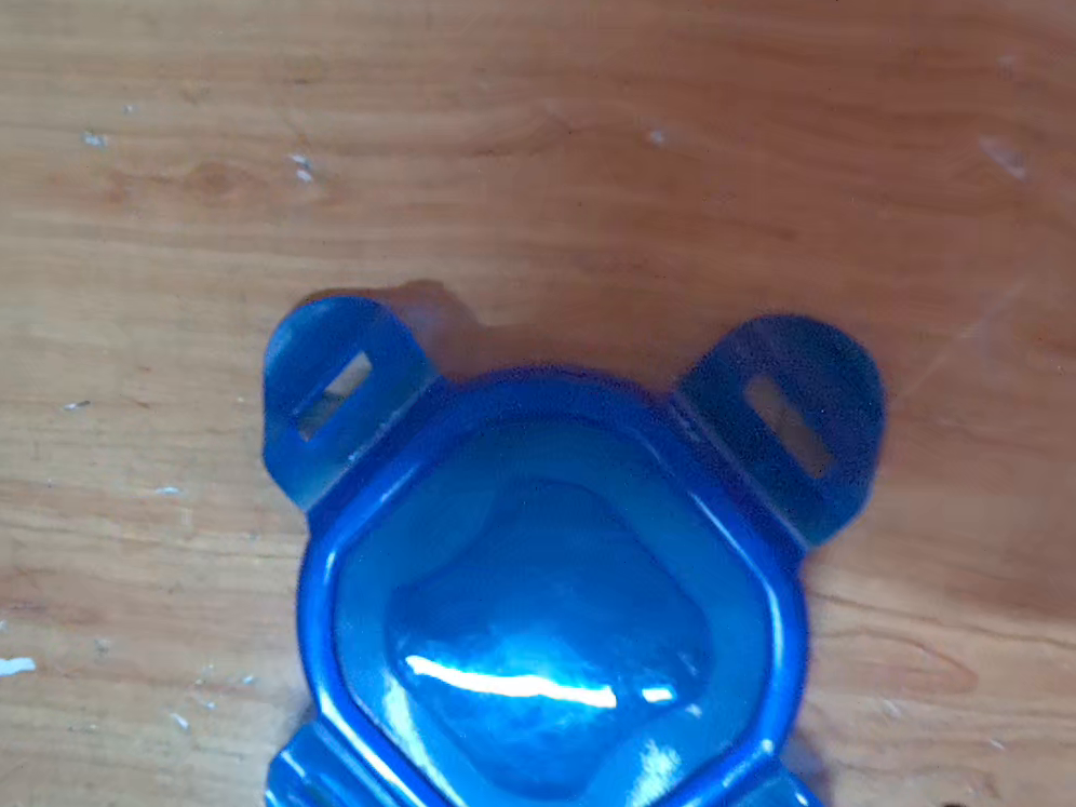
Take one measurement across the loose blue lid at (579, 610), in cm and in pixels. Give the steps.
True size ~ 8.5 cm
Endpoints: (296, 597), (808, 621)
Apparent size = sqrt((808 - 296)**2 + (621 - 597)**2) = 513 px
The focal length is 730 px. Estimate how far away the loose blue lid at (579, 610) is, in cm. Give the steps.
Depth = focal length * true size / apparent size = 730 * 8.5 / 513 = 12.1 cm
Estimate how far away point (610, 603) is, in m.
0.118
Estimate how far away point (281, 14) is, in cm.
11.5
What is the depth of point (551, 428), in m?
0.115
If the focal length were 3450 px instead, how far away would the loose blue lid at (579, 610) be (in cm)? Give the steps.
Depth = focal length * true size / apparent size = 3450 * 8.5 / 513 = 57.2 cm
